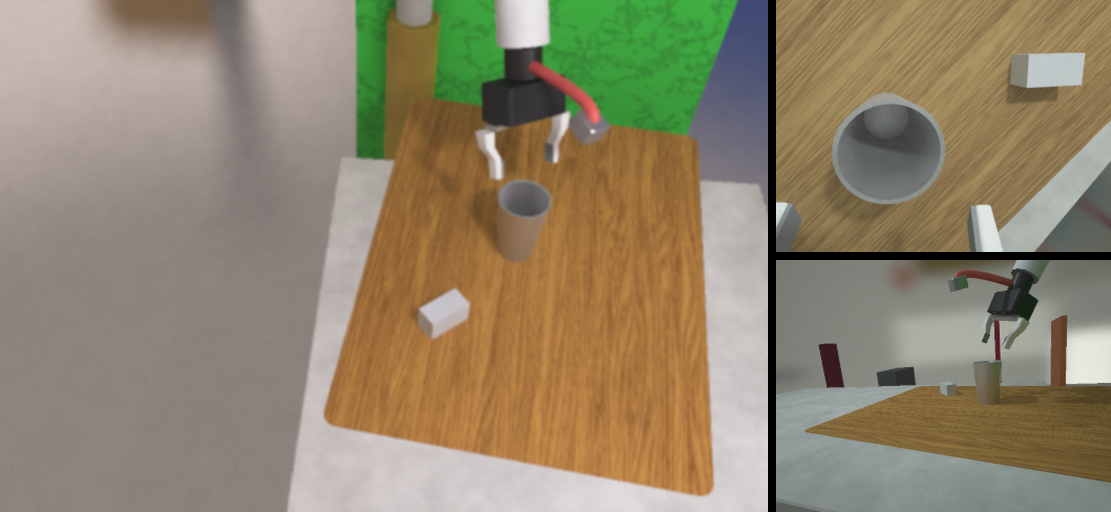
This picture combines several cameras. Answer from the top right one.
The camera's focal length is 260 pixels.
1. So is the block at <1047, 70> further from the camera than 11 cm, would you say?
Yes
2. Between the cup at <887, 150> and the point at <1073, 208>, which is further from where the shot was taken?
The point at <1073, 208>
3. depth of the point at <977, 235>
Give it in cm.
About 11.3 cm
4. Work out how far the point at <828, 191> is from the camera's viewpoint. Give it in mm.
About 253 mm
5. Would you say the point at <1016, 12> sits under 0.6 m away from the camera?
Yes
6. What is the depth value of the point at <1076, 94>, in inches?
About 11.4 in
